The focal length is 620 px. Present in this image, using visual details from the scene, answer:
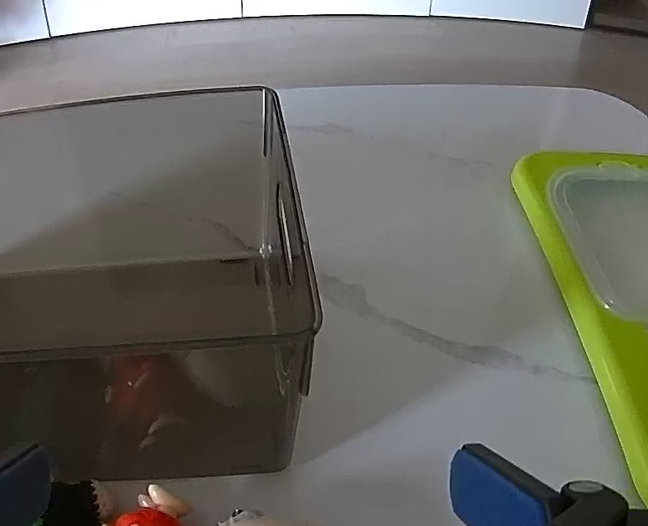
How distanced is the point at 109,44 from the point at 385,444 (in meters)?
1.786

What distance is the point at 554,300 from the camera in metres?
0.564

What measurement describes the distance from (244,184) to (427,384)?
0.227m

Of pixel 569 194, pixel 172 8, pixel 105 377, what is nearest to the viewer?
pixel 105 377

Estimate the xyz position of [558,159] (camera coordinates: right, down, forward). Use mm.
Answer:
(277, -124, 690)

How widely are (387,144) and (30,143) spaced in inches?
15.79

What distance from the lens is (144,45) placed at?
1.840 meters

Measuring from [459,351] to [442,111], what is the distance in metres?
0.383

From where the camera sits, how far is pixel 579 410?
47.9 centimetres

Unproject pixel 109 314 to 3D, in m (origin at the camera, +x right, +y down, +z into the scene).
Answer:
(-0.189, 0.044, 0.526)

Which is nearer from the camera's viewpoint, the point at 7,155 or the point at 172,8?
the point at 7,155

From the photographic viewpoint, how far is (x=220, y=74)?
171.3 cm

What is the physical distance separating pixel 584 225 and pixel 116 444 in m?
0.503

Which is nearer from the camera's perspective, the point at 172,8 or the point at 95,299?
the point at 95,299

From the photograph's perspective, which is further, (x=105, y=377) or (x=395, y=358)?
(x=395, y=358)

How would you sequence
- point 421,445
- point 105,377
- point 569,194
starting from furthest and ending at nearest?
1. point 569,194
2. point 421,445
3. point 105,377

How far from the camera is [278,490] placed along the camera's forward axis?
41.8cm

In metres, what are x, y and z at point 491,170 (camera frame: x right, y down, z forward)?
(0.194, -0.108, 0.695)

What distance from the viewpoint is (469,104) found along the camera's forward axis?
0.799 m

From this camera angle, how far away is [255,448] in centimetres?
39.6

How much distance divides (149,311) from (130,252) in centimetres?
6.5

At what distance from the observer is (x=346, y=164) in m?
0.676

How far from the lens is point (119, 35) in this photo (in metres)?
1.885
